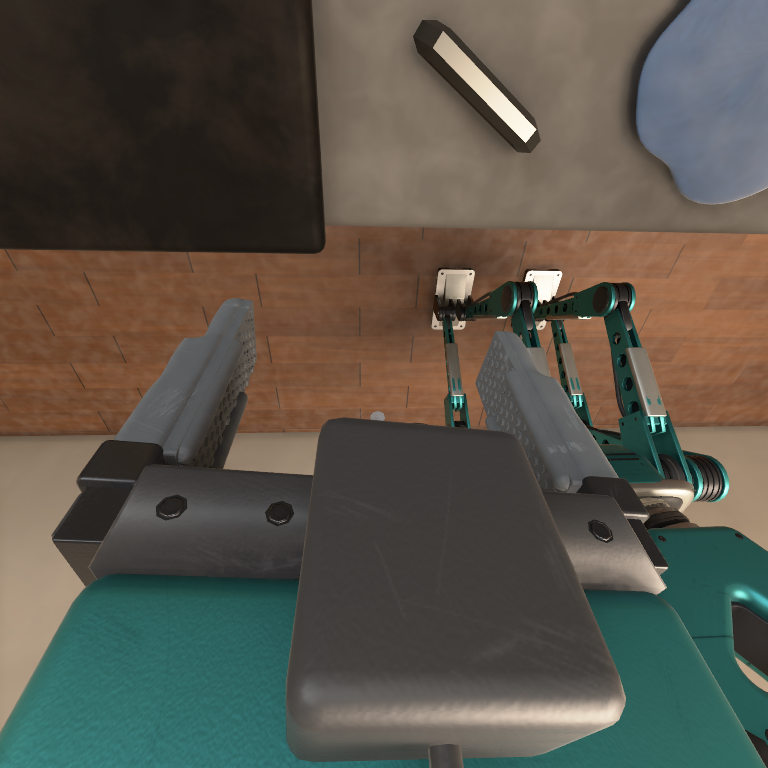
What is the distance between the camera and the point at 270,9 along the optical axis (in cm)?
27.7

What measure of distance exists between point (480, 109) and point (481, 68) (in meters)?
0.027

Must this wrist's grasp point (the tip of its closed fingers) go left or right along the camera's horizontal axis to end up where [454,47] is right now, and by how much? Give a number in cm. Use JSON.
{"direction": "right", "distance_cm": 5.8}

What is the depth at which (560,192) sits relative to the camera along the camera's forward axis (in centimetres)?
39.0

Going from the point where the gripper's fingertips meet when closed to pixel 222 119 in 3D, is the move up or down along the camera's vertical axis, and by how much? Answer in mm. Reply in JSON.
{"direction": "up", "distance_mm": 203}

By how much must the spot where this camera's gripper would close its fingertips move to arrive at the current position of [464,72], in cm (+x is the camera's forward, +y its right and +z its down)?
(14.4, 6.8, -23.0)

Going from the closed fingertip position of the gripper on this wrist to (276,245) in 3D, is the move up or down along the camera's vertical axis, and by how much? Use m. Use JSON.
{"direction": "up", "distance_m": 0.122}

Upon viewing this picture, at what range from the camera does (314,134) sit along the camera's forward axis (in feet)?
1.077

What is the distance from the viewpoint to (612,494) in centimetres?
9.3

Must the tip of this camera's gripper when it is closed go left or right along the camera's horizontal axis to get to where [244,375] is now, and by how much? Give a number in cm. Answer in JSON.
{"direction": "left", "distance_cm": 4.6}

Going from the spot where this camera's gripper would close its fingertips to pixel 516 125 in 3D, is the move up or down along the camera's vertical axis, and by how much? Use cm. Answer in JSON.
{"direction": "up", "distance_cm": 20.3}

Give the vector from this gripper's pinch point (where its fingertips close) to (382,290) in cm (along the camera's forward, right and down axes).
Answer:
(105.6, -0.1, -28.2)

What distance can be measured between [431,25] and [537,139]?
4.91 inches

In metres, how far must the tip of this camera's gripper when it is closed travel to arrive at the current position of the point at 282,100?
0.274

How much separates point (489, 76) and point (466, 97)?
21mm

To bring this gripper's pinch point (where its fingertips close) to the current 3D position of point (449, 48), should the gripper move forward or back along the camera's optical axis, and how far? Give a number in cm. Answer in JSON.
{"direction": "forward", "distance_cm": 13.5}

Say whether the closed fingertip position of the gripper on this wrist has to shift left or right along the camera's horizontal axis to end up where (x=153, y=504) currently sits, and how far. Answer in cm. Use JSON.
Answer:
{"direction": "left", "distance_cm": 3.5}

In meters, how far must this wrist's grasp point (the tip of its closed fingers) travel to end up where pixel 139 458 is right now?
0.096

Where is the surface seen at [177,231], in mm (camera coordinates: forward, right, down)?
(367, -199, -147)

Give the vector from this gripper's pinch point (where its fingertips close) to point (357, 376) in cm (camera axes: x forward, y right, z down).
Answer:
(126.0, -9.5, -1.2)
